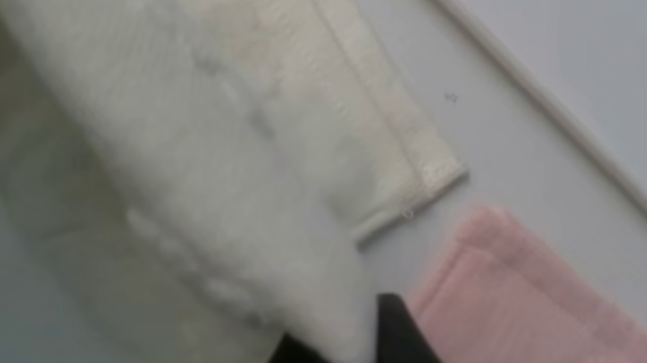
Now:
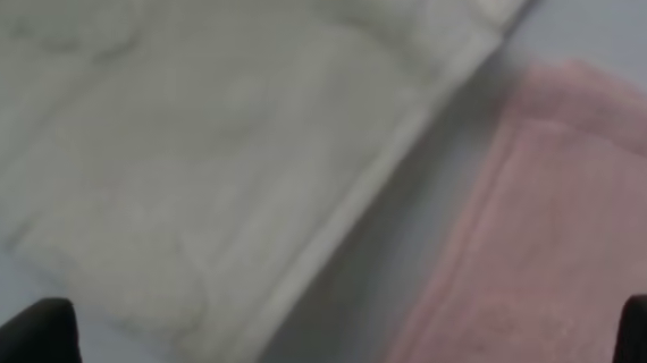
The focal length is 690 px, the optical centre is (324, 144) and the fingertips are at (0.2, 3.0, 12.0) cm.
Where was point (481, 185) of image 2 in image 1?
[427, 285]
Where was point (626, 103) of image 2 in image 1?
[534, 248]
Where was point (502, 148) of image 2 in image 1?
[447, 263]
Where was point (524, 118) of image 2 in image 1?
[466, 244]
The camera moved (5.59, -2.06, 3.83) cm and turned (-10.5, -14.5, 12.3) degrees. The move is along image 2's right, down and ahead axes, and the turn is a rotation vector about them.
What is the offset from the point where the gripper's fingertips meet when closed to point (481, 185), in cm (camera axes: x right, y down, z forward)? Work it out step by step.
Same point in image 1: (427, 285)
Lens distortion: small
Corrected for the turn = (427, 285) rotated by (10.5, 14.5, -12.3) degrees = (629, 117)
Parallax in x = 629 − 481 = 148 px
Pixels from centre = 629 − 324 = 305 px
Depth = (focal length × move right − pixels from centre × move ahead) / parallax = (690 × 5.59 − 305 × 3.83) / 148 = (3857.1 − 1168.15) / 148 = 2688.95 / 148 = 18.2 cm
Right of the camera = (x − centre x) × depth / focal length = (481 − 324) × 18.2 / 690 = 4.1 cm
Down from the camera = (y − centre y) × depth / focal length = (185 − 144) × 18.2 / 690 = 1.1 cm
Offset = (right, down, depth) − fingertips = (4.1, 1.1, 18.2) − (0.2, 3.0, 12.0) = (3.9, -1.9, 6.2) cm
Between the fingers? no
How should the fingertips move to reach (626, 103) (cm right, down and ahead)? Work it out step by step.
Same point in image 1: (534, 248)
Lens distortion: small
Corrected for the turn = (534, 248) rotated by (10.5, 14.5, -12.3) degrees = (749, 53)
Parallax in x = 749 − 626 = 123 px
Pixels from centre = 749 − 324 = 425 px
Depth = (focal length × move right − pixels from centre × move ahead) / parallax = (690 × 5.59 − 425 × 3.83) / 123 = (3857.1 − 1627.75) / 123 = 2229.35 / 123 = 18.1 cm
Right of the camera = (x − centre x) × depth / focal length = (626 − 324) × 18.1 / 690 = 7.9 cm
Down from the camera = (y − centre y) × depth / focal length = (103 − 144) × 18.1 / 690 = -1.1 cm
Offset = (right, down, depth) − fingertips = (7.9, -1.1, 18.1) − (0.2, 3.0, 12.0) = (7.7, -4.1, 6.1) cm
Between the fingers? no
